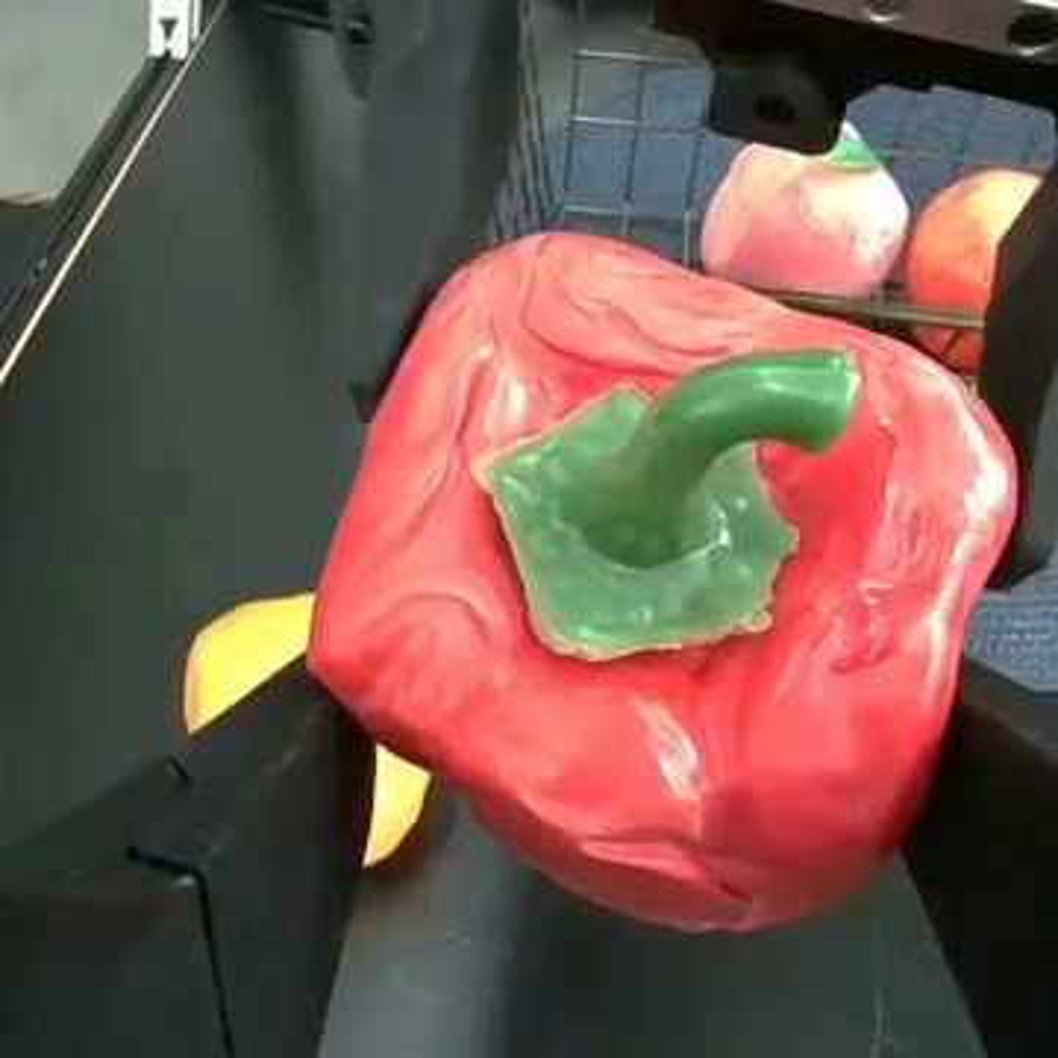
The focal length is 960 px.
Query: Which side should I shove the red pepper at (x=697, y=768) from, right or left, so it slides out of the frame across the more distant side edge?
Result: right
Query: If the camera had to dodge the red pepper at (x=697, y=768), which way should it dodge, left or right?
Result: left
Query: If the yellowish fruit at (x=254, y=642) and the red pepper at (x=697, y=768) were towed in a line straight toward the camera, would the red pepper at (x=697, y=768) be in front?
Result: yes
